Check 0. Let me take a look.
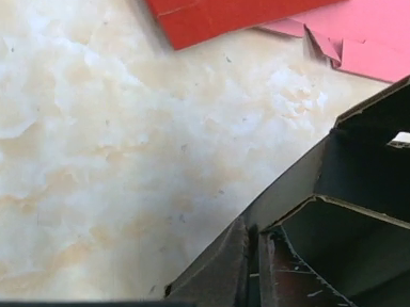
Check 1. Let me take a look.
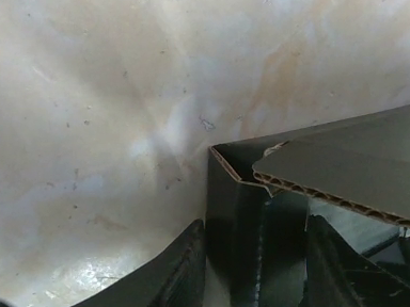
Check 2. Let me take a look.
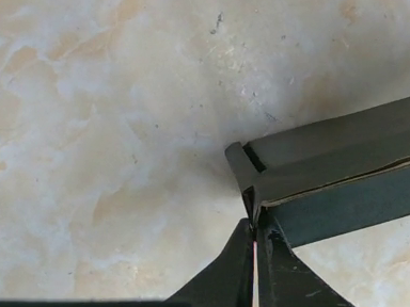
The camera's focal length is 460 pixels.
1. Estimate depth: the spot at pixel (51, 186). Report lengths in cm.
20.4 cm.
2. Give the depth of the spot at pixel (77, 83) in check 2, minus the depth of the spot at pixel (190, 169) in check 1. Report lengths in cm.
6.5 cm.
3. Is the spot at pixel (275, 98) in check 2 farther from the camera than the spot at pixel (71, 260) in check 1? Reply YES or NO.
YES.
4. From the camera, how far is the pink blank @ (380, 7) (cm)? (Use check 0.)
36.6 cm.
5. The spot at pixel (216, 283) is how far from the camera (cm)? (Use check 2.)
9.2 cm.
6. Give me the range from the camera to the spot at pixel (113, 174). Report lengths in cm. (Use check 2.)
21.1 cm.
